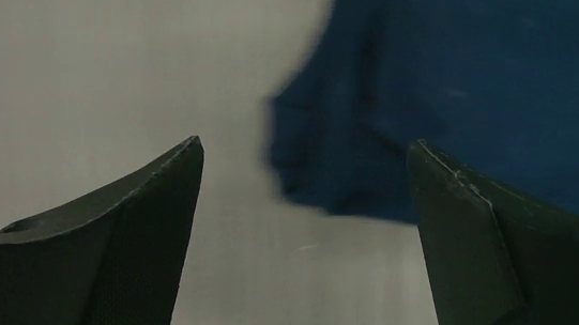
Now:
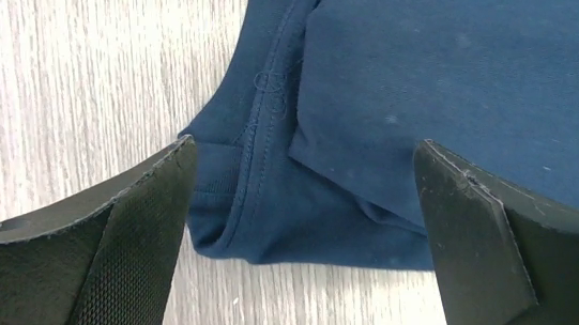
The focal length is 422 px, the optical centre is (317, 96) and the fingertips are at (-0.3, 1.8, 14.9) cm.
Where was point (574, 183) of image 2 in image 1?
out of view
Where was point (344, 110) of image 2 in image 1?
[409, 81]
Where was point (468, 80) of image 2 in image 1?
[530, 60]
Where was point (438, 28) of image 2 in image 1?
[503, 10]
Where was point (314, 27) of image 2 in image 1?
[389, 6]
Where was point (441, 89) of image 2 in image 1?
[503, 67]
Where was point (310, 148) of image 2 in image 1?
[384, 115]
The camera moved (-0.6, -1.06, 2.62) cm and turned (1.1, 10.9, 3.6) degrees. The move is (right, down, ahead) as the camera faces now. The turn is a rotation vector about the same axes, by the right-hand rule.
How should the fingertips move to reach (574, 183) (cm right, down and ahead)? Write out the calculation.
In image 1: out of view, so can't triangulate
Depth ≈ 16.7 cm
Right of the camera = (x − centre x) × depth ÷ focal length = (574 − 317) × 16.7 ÷ 422 = 10.2 cm
Down from the camera = (y − centre y) × depth ÷ focal length = (183 − 96) × 16.7 ÷ 422 = 3.4 cm
From the fingertips = (right, down, depth) − fingertips = (10.2, 3.4, 16.7) − (-0.3, 1.8, 14.9) = (10.5, 1.6, 1.8) cm
Between the fingers? no
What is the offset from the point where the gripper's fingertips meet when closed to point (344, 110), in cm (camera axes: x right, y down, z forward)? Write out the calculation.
In image 1: (409, 81)
Lens distortion: small
With the camera's turn undone = (409, 81) rotated by (-1.1, -10.9, -3.6) degrees = (326, 86)
Parallax in y = 86 − 110 = -24 px
Pixels from centre = 86 − 96 = -10 px
Depth = (focal length × move down − pixels from centre × move ahead) ÷ parallax = (422 × (-1.06) − (-10) × 2.62) ÷ (-24) = (-447.32 − (-26.2)) ÷ (-24) = -421.12 ÷ (-24) = 17.5 cm
Right of the camera = (x − centre x) × depth ÷ focal length = (344 − 317) × 17.5 ÷ 422 = 1.1 cm
Down from the camera = (y − centre y) × depth ÷ focal length = (110 − 96) × 17.5 ÷ 422 = 0.6 cm
From the fingertips = (right, down, depth) − fingertips = (1.1, 0.6, 17.5) − (-0.3, 1.8, 14.9) = (1.4, -1.2, 2.6) cm
Between the fingers? no
